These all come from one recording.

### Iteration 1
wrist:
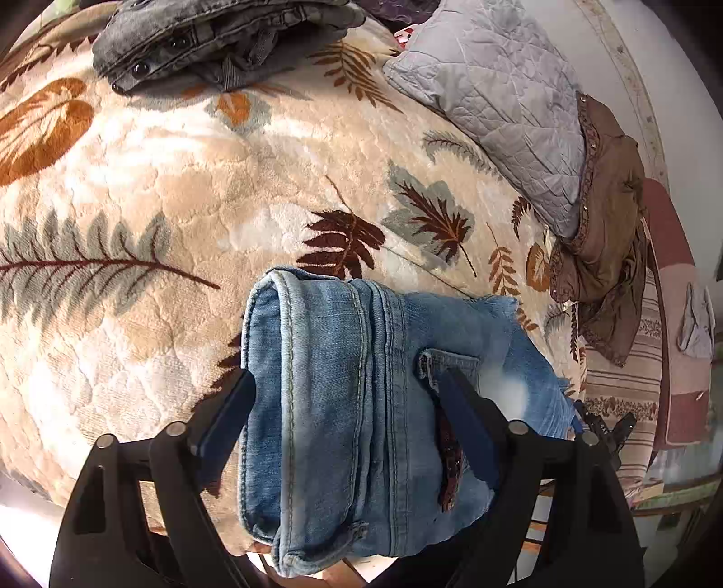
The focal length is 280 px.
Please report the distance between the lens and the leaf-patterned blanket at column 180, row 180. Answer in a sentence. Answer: The distance from the camera to the leaf-patterned blanket at column 180, row 180 is 5.3 inches.

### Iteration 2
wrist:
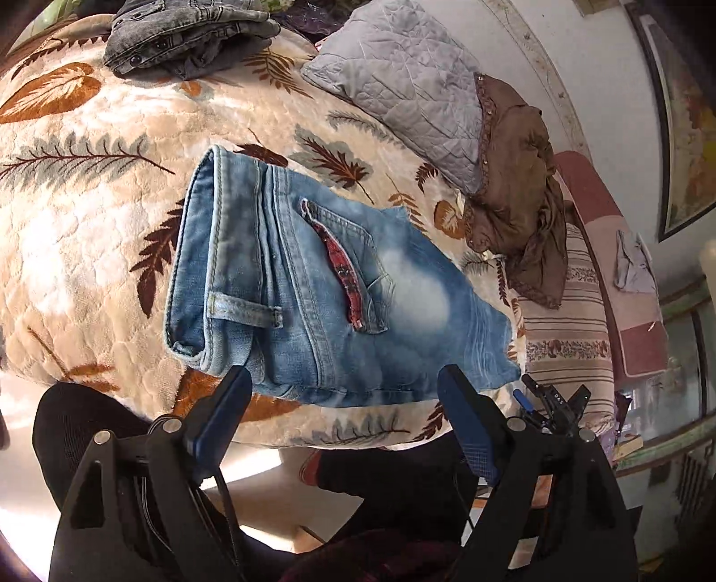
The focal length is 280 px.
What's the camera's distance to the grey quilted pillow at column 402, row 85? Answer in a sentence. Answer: Looking through the camera, the grey quilted pillow at column 402, row 85 is about 16.6 inches away.

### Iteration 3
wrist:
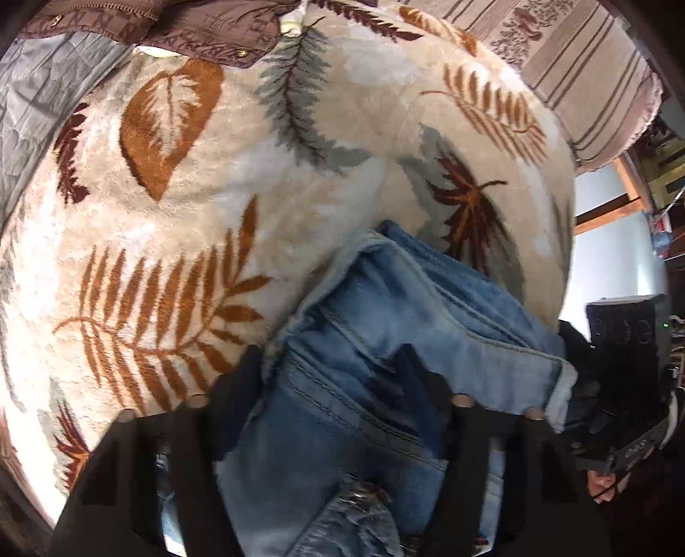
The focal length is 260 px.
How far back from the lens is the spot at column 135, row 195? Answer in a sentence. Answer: The distance between the lens and the spot at column 135, row 195 is 5.8 inches.
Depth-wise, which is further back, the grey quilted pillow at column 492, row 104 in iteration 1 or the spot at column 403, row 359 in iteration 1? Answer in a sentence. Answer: Seen from the camera, of the grey quilted pillow at column 492, row 104 in iteration 1 and the spot at column 403, row 359 in iteration 1 the further one is the grey quilted pillow at column 492, row 104 in iteration 1.
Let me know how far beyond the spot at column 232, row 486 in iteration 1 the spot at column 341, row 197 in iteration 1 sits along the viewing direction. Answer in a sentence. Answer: The depth gap between the spot at column 232, row 486 in iteration 1 and the farther spot at column 341, row 197 in iteration 1 is 3.4 inches.
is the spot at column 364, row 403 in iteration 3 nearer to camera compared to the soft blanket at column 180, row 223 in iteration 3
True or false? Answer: True
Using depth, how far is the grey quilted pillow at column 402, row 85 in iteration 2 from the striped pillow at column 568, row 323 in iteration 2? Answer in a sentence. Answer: The real-world distance between the grey quilted pillow at column 402, row 85 in iteration 2 and the striped pillow at column 568, row 323 in iteration 2 is approximately 30.1 inches.
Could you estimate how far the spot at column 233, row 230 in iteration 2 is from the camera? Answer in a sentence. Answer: From where the picture was taken, the spot at column 233, row 230 in iteration 2 is about 6.2 inches away.
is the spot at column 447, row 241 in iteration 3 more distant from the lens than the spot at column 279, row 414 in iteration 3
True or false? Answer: True
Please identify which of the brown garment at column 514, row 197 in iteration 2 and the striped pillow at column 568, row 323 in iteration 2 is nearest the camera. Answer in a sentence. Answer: When the brown garment at column 514, row 197 in iteration 2 and the striped pillow at column 568, row 323 in iteration 2 are compared by distance to the camera, the closer is the brown garment.
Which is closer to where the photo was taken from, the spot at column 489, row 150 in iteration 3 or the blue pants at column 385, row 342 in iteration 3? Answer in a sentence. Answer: Of the spot at column 489, row 150 in iteration 3 and the blue pants at column 385, row 342 in iteration 3, the lower depth value goes to the blue pants at column 385, row 342 in iteration 3.
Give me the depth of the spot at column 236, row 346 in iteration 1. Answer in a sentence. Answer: From where the picture was taken, the spot at column 236, row 346 in iteration 1 is about 5.7 inches away.
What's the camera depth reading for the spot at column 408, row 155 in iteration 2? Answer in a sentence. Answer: The depth of the spot at column 408, row 155 in iteration 2 is 21.2 inches.
